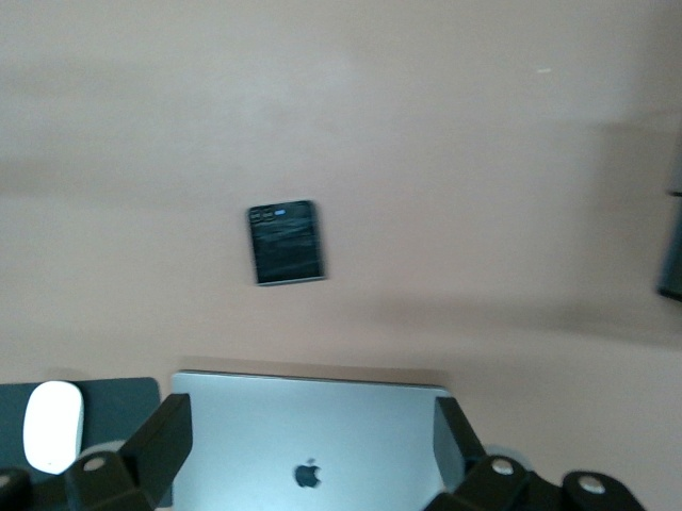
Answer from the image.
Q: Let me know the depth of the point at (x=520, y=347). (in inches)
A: 17.4in
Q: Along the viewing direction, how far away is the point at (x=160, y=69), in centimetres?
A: 42.1cm
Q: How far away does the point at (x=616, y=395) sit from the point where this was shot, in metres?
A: 0.444m
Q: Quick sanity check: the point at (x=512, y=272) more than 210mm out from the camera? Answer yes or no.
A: Yes
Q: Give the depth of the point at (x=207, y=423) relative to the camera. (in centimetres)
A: 46.1cm
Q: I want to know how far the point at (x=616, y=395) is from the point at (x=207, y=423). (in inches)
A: 17.8in
